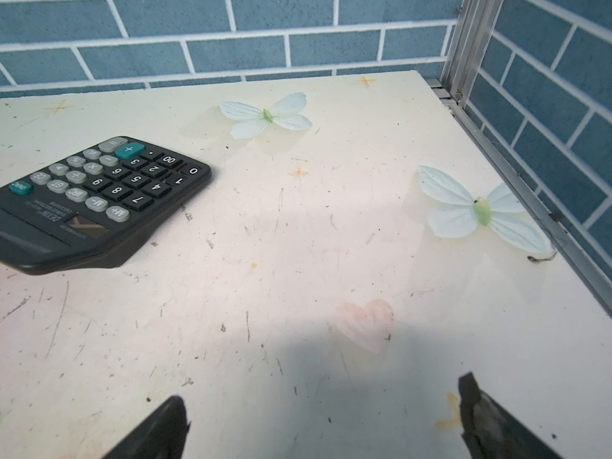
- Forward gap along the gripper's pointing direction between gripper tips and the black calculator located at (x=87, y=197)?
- 14 cm.
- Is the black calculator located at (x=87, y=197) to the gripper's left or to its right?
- Left.
